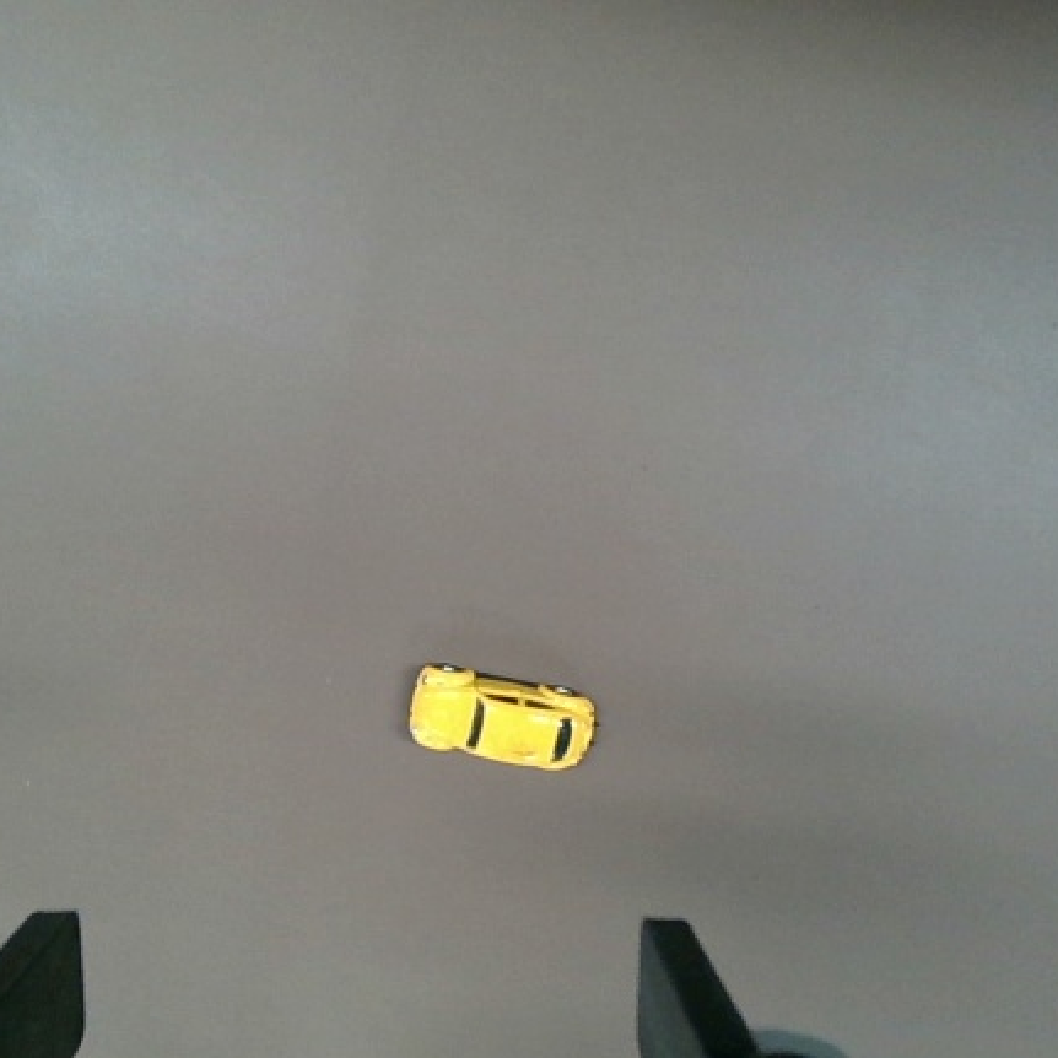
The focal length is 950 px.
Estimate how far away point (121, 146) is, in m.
0.513
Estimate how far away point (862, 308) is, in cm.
51.7
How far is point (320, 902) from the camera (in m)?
0.588
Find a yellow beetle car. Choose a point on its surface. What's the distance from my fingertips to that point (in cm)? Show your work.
Where the fingertips would meet: at (368, 938), depth ≈ 16.4 cm
Yellow beetle car: at (514, 722), depth ≈ 52.7 cm
Ahead = object depth - fingertip depth = 52.7 - 16.4 = 36.3 cm
Right of the fingertips ≈ 5.7 cm
Down from the fingertips ≈ 1.2 cm
Distance = √(ahead² + right² + down²) = √(36.3² + 5.7² + 1.2²) = 36.8 cm
